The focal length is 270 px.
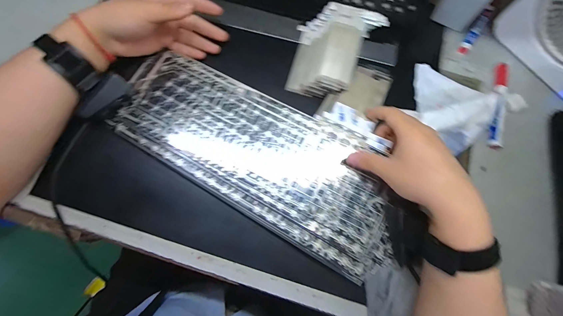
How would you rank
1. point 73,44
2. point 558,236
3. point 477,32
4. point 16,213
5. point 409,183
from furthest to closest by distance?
point 16,213
point 477,32
point 558,236
point 73,44
point 409,183

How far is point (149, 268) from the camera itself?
529 mm

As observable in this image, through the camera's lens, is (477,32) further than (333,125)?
Yes

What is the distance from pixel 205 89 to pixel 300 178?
0.578ft

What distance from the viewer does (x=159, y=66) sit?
1.218 ft

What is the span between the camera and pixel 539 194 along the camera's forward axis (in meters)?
0.370

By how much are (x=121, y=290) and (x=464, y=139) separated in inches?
25.73

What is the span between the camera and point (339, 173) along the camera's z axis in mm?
339

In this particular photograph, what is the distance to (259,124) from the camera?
0.351 metres

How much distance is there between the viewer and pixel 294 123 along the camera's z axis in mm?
352

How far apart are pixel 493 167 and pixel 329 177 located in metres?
0.245

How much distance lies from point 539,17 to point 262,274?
519mm

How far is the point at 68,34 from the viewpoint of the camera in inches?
12.20

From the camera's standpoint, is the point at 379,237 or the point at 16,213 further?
the point at 16,213

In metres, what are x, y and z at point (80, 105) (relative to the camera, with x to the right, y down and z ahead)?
(-0.251, -0.065, 0.331)

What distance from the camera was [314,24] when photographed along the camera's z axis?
403 mm

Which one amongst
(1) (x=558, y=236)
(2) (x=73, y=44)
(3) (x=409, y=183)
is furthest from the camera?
(1) (x=558, y=236)

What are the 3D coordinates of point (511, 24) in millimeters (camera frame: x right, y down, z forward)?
(350, -203, 404)

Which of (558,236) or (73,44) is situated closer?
(73,44)

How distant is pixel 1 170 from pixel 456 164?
0.487 m

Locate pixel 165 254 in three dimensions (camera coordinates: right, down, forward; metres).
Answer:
(-0.142, 0.118, 0.322)

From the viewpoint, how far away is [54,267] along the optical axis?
961 millimetres

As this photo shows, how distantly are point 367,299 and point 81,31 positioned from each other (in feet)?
1.529
